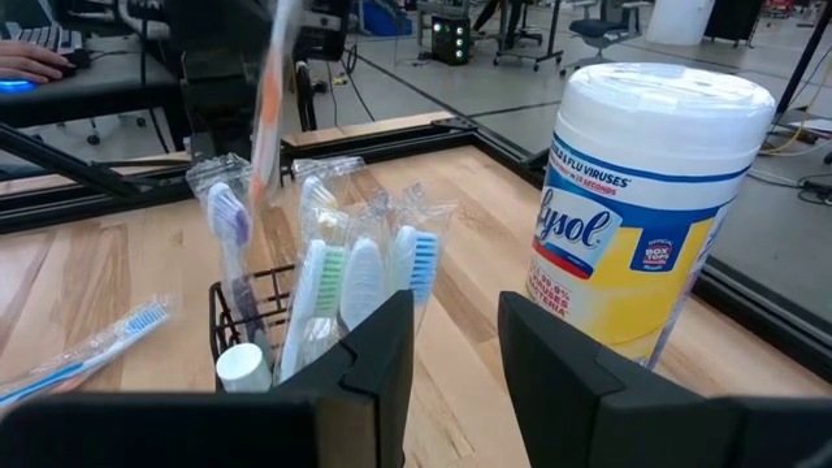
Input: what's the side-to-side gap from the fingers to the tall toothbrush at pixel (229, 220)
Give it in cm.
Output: 9.4 centimetres left
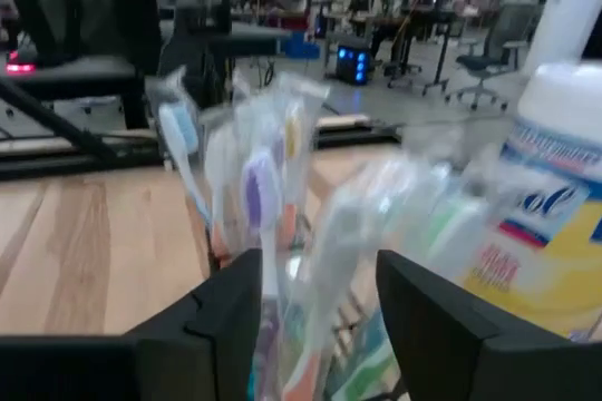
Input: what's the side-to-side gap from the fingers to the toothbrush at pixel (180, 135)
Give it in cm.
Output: 7.0 centimetres left
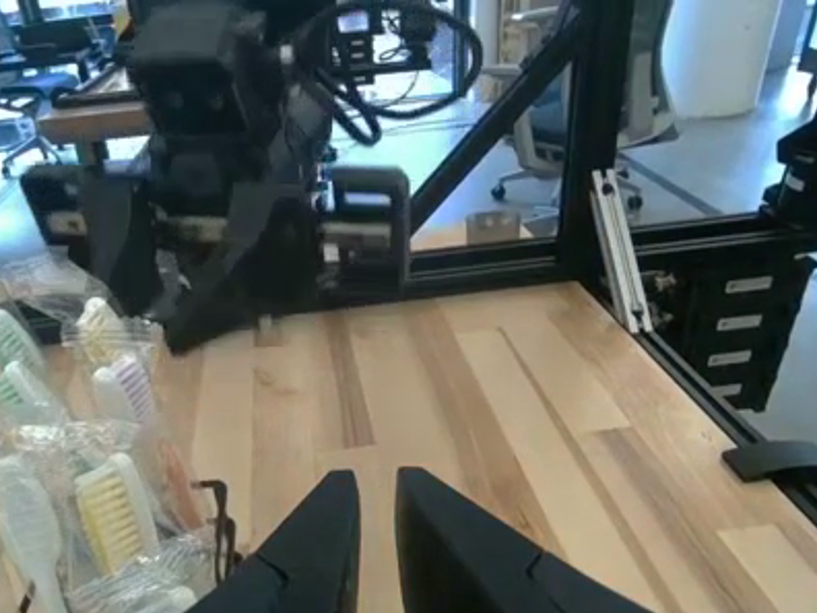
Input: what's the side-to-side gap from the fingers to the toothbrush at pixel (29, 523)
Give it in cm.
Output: 8.4 centimetres left
